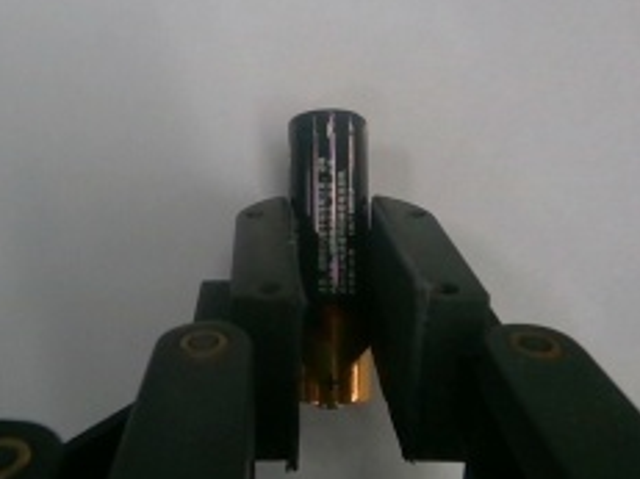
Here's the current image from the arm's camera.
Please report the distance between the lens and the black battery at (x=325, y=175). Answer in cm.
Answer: 9.3
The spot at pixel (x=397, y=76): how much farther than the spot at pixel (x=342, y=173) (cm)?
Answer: 3.1
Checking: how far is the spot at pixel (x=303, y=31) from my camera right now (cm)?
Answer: 12.6
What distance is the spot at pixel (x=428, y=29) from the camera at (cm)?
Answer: 12.6
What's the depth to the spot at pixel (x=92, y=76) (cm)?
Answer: 12.4
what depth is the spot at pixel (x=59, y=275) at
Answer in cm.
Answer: 11.8
